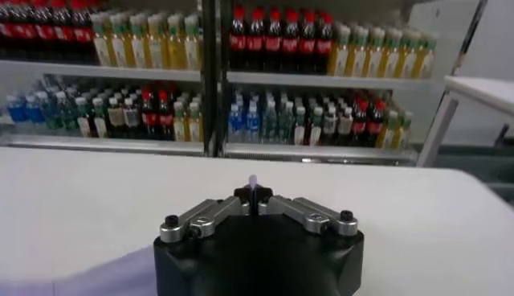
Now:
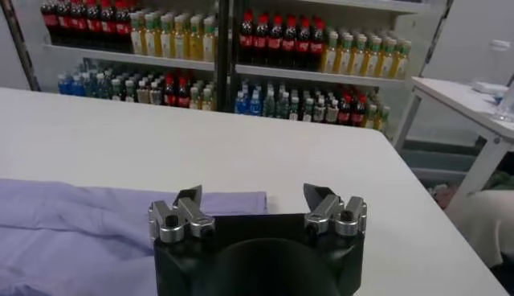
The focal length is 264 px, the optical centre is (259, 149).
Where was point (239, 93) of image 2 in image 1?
[233, 106]
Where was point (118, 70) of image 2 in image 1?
[85, 86]
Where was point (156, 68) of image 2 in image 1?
[131, 81]
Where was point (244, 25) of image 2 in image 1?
[235, 23]
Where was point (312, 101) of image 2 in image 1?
[321, 111]
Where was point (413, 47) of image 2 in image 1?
[439, 40]
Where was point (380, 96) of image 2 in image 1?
[397, 100]
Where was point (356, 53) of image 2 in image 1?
[372, 51]
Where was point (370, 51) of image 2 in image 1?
[389, 47]
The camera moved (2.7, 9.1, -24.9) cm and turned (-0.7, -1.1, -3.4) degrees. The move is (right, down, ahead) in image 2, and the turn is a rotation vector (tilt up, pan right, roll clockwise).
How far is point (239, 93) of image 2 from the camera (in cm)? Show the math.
Match in image 1: (233, 106)
Lens distortion: small
Without the rotation = (233, 106) rotated by (0.7, 1.1, 3.4) degrees = (241, 101)
Disparity in y = 101 − 93 = 8 px, too small to triangulate
Estimated depth ≈ 145.2 cm
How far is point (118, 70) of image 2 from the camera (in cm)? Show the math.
Match in image 1: (85, 86)
Lens distortion: small
Without the rotation = (85, 86) rotated by (0.7, 1.1, 3.4) degrees = (96, 73)
Disparity in x = 96 − 118 = -22 px
Pixels from centre = 96 − 259 = -163 px
Depth = (focal length × move right − pixels from centre × move ahead) ÷ disparity = (264 × 2.7 − (-163) × (-24.9)) ÷ (-22) = (712.8 − 4058.7) ÷ (-22) = -3345.9 ÷ (-22) = 152.1 cm
